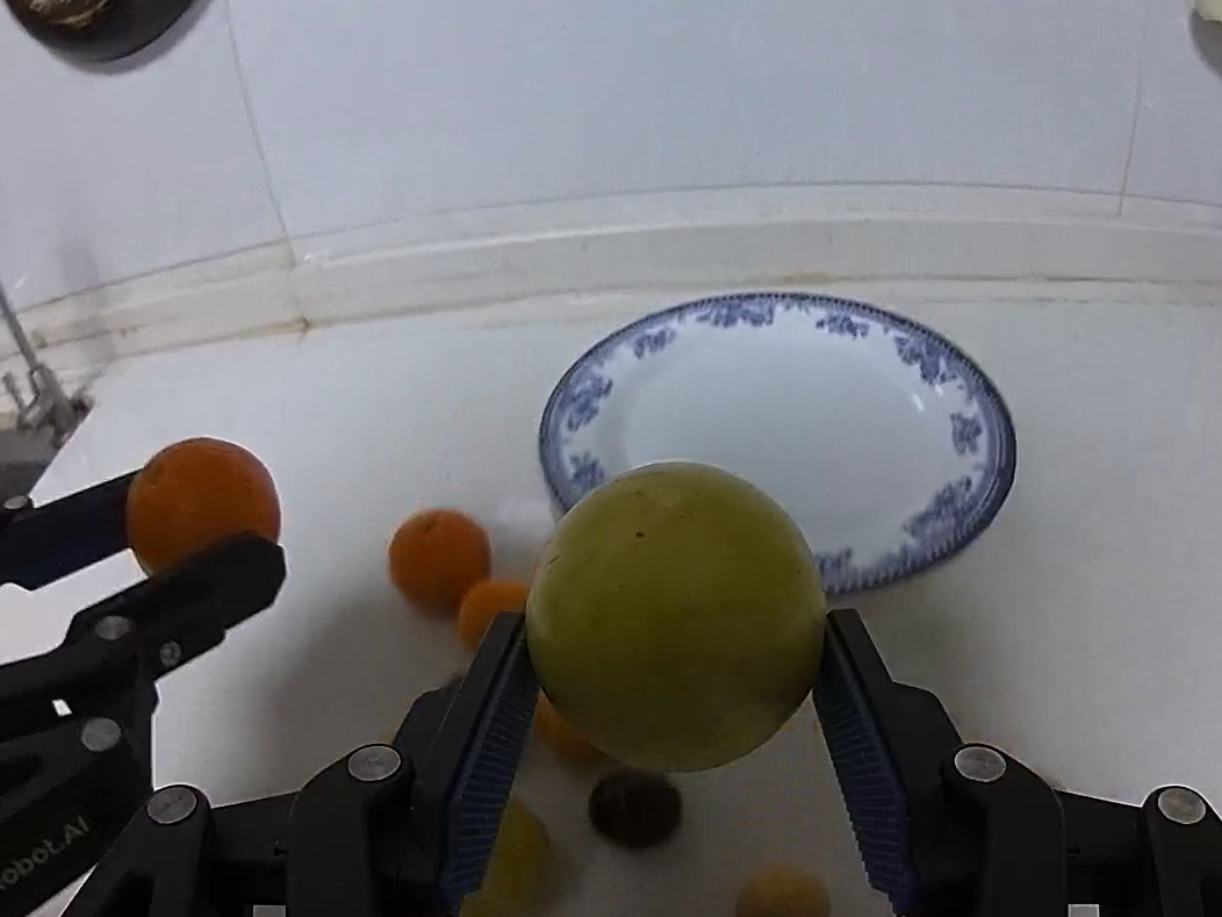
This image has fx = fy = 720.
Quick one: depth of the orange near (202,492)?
0.130 meters.
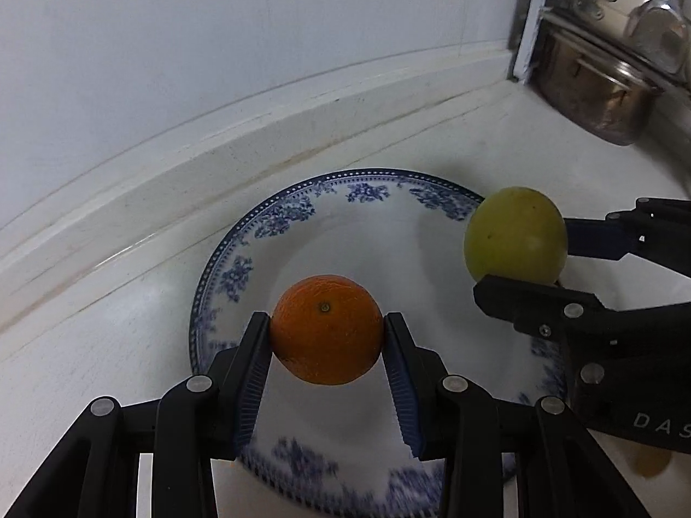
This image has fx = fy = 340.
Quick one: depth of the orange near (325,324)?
0.096 meters.
